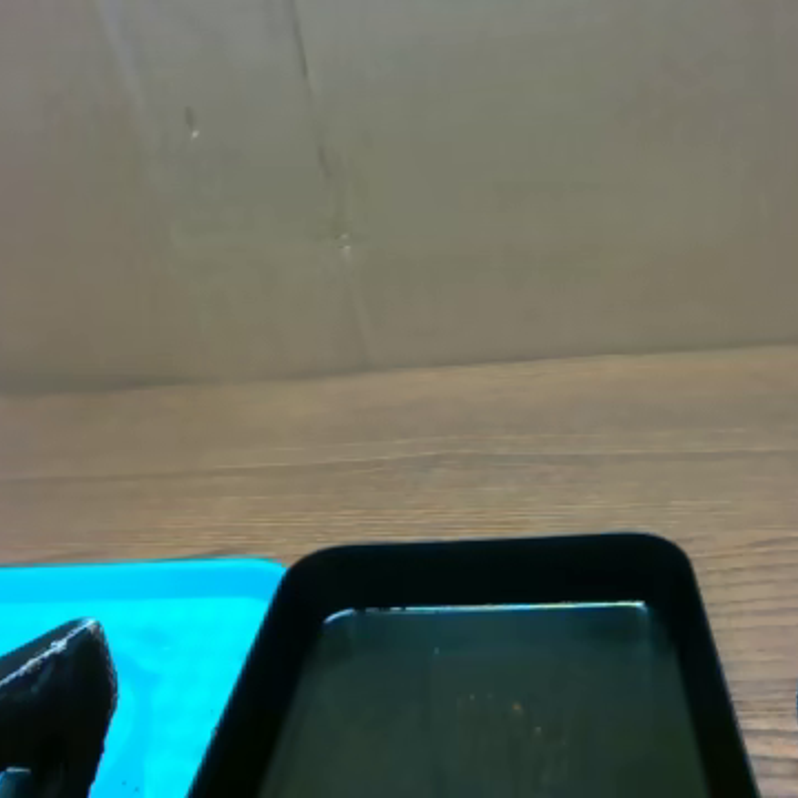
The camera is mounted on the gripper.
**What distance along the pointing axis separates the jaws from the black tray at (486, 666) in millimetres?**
~172 mm

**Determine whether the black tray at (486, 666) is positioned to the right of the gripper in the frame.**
Yes

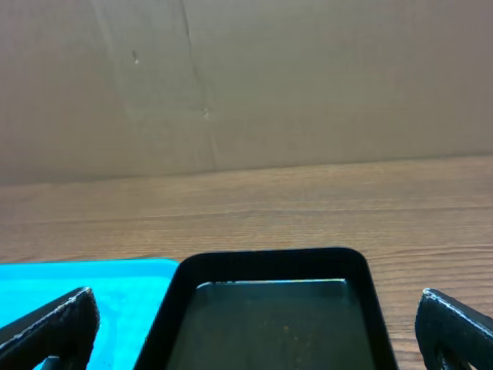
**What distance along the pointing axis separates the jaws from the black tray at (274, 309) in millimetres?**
~171 mm

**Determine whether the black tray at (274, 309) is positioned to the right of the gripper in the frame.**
Yes

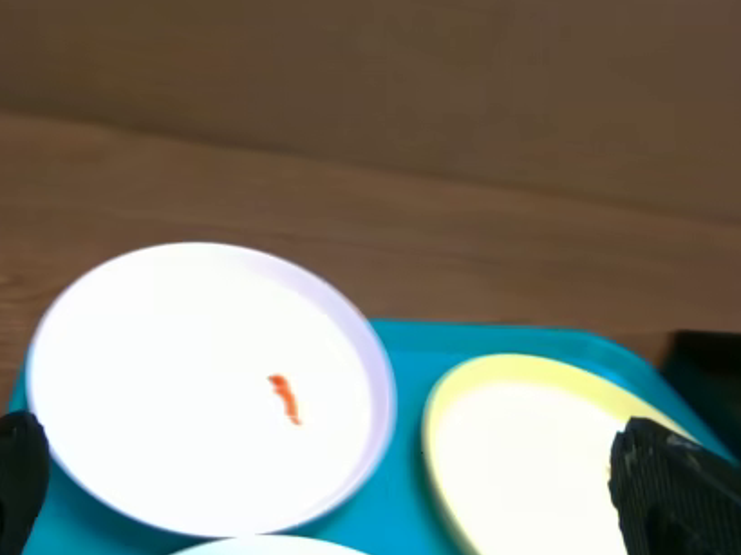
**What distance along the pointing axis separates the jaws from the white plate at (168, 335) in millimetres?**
~204 mm

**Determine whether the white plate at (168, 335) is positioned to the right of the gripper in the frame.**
No

